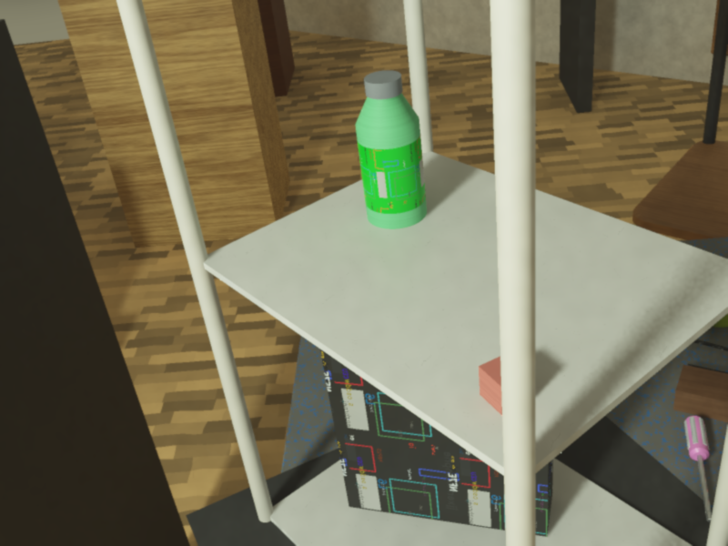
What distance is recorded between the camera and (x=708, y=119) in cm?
187.0

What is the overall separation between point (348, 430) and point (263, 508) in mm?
142

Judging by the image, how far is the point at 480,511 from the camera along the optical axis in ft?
2.640

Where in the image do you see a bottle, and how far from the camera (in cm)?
[390,154], 65.9 cm

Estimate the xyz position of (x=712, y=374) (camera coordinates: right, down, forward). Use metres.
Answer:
(0.398, 0.116, 0.931)

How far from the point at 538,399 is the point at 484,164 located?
254.0cm

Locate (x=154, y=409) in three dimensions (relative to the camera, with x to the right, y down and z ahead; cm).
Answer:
(-52.6, 34.3, 203.8)

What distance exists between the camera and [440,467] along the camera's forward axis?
2.575ft

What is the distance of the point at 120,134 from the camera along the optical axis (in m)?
2.519

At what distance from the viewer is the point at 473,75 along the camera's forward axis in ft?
12.285

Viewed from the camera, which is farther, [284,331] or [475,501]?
[284,331]

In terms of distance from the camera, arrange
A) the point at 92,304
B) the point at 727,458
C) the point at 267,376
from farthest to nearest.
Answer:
the point at 267,376, the point at 92,304, the point at 727,458

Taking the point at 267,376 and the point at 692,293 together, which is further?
the point at 267,376

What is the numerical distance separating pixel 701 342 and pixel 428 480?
436mm

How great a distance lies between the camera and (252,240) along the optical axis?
2.324 ft

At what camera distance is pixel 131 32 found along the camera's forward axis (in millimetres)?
579

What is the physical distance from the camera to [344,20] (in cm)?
441.5

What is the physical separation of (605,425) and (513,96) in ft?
2.242
